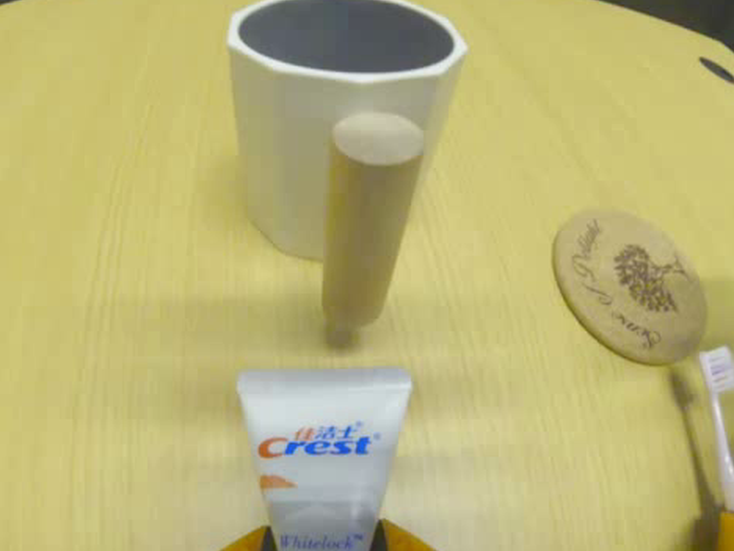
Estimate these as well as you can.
- measured depth of the surface at (198, 229) (centimetres): 22.3
- the surface at (123, 211) z distance from camera (centimetres): 22.5
- the surface at (245, 485) z-depth (centimetres): 16.2
